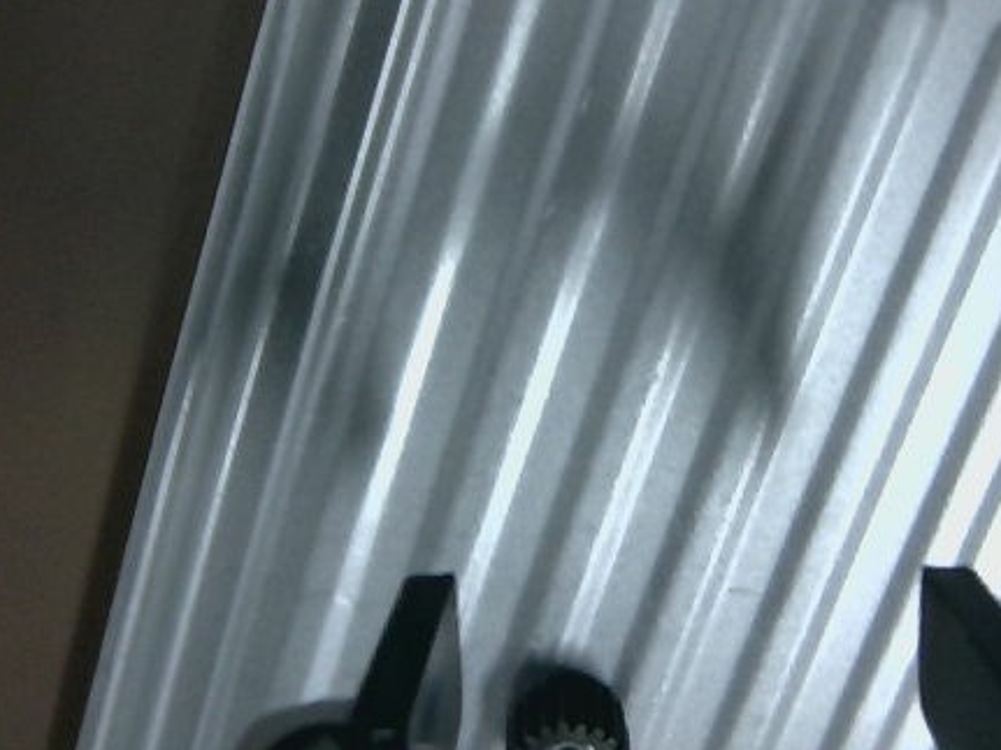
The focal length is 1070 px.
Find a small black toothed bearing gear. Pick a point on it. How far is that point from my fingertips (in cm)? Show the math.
Where the fingertips would meet: at (688, 628), depth ≈ 16.0 cm
Small black toothed bearing gear: at (567, 730), depth ≈ 17.9 cm
Forward = object depth - fingertip depth = 17.9 - 16.0 = 1.9 cm
Right of the fingertips ≈ -1.9 cm
Down from the fingertips ≈ 2.4 cm
Total distance = sqrt(forward^2 + right^2 + down^2) = sqrt(1.9^2 + (-1.9)^2 + 2.4^2) = 3.6 cm
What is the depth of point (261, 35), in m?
0.163
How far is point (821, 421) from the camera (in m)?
0.180
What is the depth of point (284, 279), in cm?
17.1
